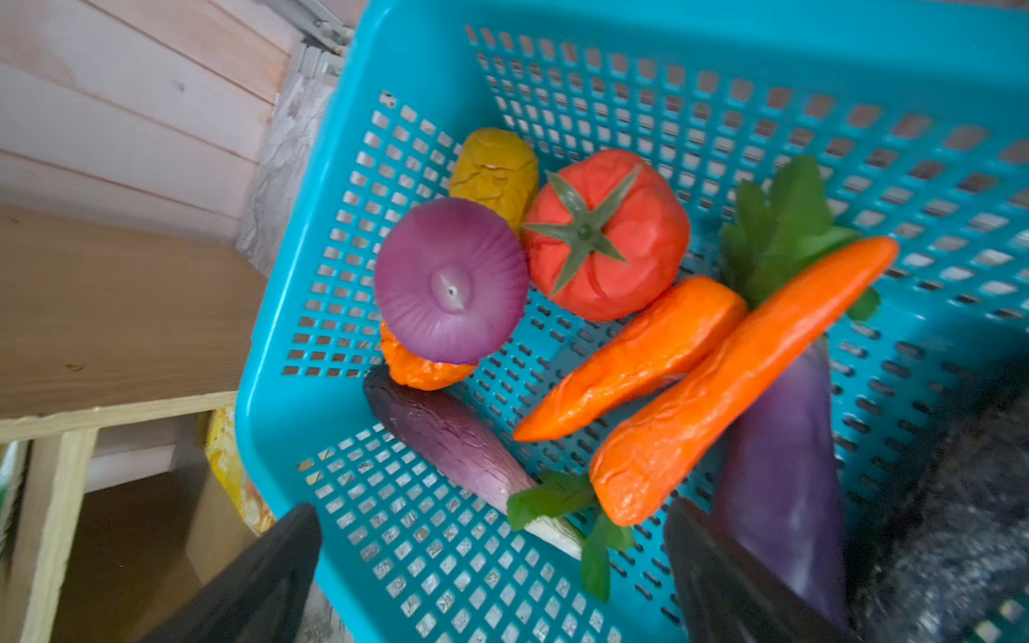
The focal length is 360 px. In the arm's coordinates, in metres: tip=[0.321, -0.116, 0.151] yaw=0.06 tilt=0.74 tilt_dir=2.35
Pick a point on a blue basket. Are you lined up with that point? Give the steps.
Blue basket: at (290, 389)
Going straight down, the gripper lands at: (604, 421)
Offset right in the picture: about -0.171 m
Offset up in the picture: about 0.015 m
Picture right, in the arm's axes = (cos(yaw), sin(yaw)) = (cos(0.06), sin(0.06)) = (0.998, 0.060)
Picture up, in the arm's axes = (-sin(yaw), cos(yaw)) = (-0.060, 0.998)
Move = offset right * picture right + offset up * picture up = -0.171 * (0.998, 0.060) + 0.015 * (-0.060, 0.998) = (-0.172, 0.005) m
New position = tip + move = (0.321, -0.116) + (-0.172, 0.005) = (0.149, -0.111) m
Distance to move = sqrt((-0.172)^2 + 0.005^2) = 0.172 m
Lined up (within 0.02 m)? 0.172 >= 0.02, so no
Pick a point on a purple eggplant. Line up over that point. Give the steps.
Purple eggplant: at (779, 446)
Going straight down, the gripper lands at: (604, 421)
Offset right in the picture: about 0.076 m
Offset up in the picture: about 0.004 m
Picture right, in the arm's axes = (cos(yaw), sin(yaw)) = (cos(0.06), sin(0.06)) = (0.998, 0.060)
Picture up, in the arm's axes = (-sin(yaw), cos(yaw)) = (-0.060, 0.998)
Move = offset right * picture right + offset up * picture up = 0.076 * (0.998, 0.060) + 0.004 * (-0.060, 0.998) = (0.076, 0.009) m
New position = tip + move = (0.321, -0.116) + (0.076, 0.009) = (0.397, -0.107) m
Distance to move = sqrt(0.076^2 + 0.009^2) = 0.077 m
Lined up already (within 0.02 m)? 0.077 >= 0.02, so no
